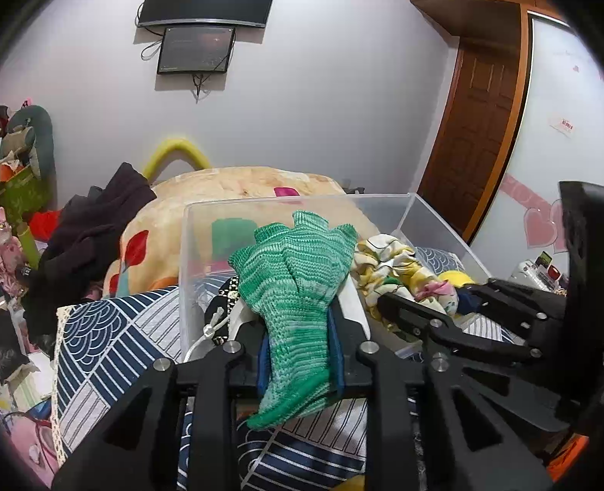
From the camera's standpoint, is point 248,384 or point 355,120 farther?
point 355,120

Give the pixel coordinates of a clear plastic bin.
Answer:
(447, 222)

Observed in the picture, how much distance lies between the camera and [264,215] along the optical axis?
0.21m

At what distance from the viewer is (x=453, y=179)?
1684mm

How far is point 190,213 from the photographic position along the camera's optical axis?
178 millimetres

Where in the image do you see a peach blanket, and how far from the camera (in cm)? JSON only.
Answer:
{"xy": [241, 184], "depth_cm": 67.6}

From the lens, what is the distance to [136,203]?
20.98 inches

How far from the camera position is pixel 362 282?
16.7 centimetres

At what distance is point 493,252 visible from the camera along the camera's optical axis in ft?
3.21

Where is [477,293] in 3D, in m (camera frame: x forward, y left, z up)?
(0.127, -0.122, -0.033)

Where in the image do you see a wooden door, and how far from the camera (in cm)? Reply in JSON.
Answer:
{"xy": [478, 123], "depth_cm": 133.0}

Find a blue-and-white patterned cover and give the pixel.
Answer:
(107, 341)

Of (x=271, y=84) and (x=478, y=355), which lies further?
(x=271, y=84)

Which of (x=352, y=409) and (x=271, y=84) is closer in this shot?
(x=352, y=409)

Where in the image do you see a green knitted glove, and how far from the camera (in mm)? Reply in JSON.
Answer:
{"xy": [296, 280], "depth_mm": 98}

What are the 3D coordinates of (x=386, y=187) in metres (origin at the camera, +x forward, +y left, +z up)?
(2.058, -0.795, 0.540)

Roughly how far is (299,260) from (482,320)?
0.27 meters

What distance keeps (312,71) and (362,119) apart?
0.54m

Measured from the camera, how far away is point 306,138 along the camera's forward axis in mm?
1475

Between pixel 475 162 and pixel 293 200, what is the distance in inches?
78.04

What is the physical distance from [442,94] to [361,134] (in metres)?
1.04

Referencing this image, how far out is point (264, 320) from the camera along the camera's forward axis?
0.09 metres
